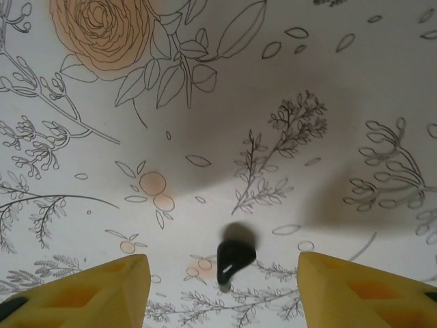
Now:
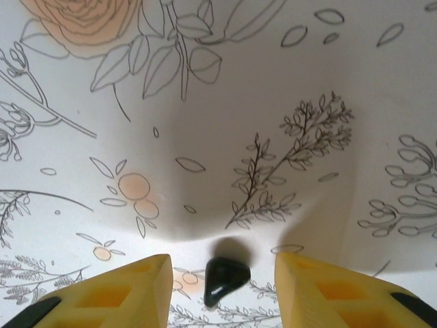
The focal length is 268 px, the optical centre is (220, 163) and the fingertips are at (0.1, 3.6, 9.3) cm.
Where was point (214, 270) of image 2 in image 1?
[224, 251]
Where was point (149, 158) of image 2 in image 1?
[164, 158]
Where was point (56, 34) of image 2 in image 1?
[87, 64]
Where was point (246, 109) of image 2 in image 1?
[240, 110]
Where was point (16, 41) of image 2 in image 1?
[57, 72]
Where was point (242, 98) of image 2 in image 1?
[235, 102]
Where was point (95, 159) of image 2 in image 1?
[120, 162]
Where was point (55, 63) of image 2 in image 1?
[87, 86]
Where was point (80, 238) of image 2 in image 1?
[108, 234]
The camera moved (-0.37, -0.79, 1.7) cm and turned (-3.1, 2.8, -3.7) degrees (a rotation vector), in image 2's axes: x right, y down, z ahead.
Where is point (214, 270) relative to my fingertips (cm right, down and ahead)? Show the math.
Match in image 1: (224, 251)
Lens distortion: small
Without the rotation = (224, 251) rotated by (3.1, -2.8, 3.7) degrees = (206, 235)
Disparity in y = 235 - 270 = -35 px
Pixels from centre = 235 - 163 = 72 px
Depth = (focal length * move down - pixels from centre * move ahead) / disparity = (268 * (-0.79) - 72 * 1.7) / (-35) = (-211.72 - 122.4) / (-35) = -334.12 / (-35) = 9.5 cm
Right of the camera = (x - centre x) * depth / focal length = (214 - 220) * 9.5 / 268 = -0.2 cm
Down from the camera = (y - centre y) * depth / focal length = (270 - 163) * 9.5 / 268 = 3.8 cm
Offset = (right, down, depth) - fingertips = (-0.2, 3.8, 9.5) - (0.1, 3.6, 9.3) = (-0.3, 0.2, 0.2) cm
Between the fingers? yes
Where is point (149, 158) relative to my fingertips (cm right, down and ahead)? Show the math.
Match in image 1: (164, 158)
Lens distortion: small
Without the rotation = (164, 158) rotated by (3.1, -2.8, 3.7) degrees = (151, 139)
Disparity in y = 139 - 158 = -19 px
Pixels from centre = 139 - 163 = -24 px
Depth = (focal length * move down - pixels from centre * move ahead) / disparity = (268 * (-0.79) - (-24) * 1.7) / (-19) = (-211.72 - (-40.8)) / (-19) = -170.92 / (-19) = 9.0 cm
Right of the camera = (x - centre x) * depth / focal length = (149 - 220) * 9.0 / 268 = -2.4 cm
Down from the camera = (y - centre y) * depth / focal length = (158 - 163) * 9.0 / 268 = -0.2 cm
Offset = (right, down, depth) - fingertips = (-2.4, -0.2, 9.0) - (0.1, 3.6, 9.3) = (-2.5, -3.8, -0.3) cm
Between the fingers? no
